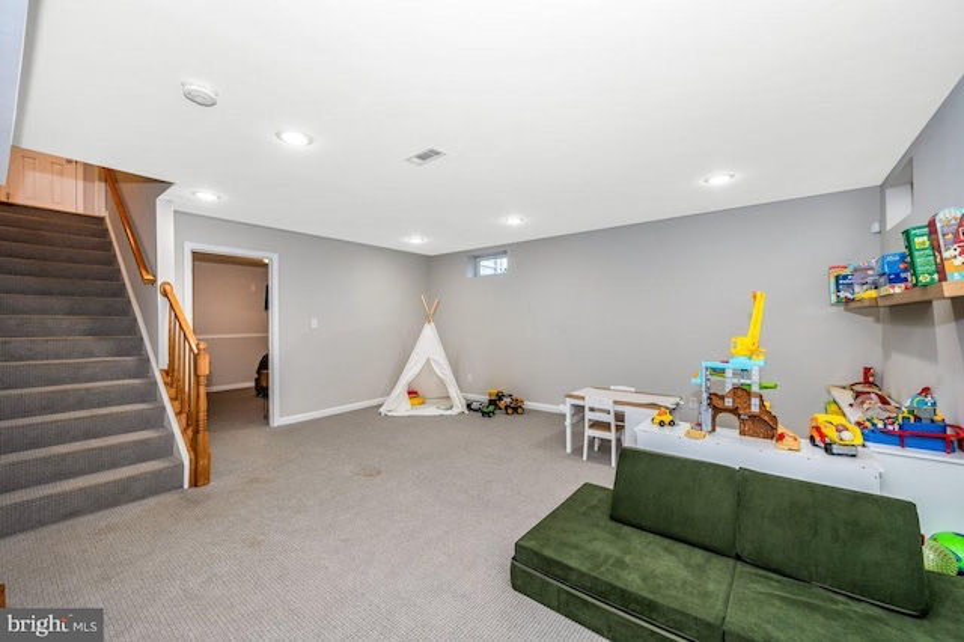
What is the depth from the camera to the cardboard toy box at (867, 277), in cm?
308.0
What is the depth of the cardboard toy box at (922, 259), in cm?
184.5
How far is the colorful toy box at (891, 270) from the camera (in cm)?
229.3
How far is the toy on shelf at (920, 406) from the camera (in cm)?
211.3
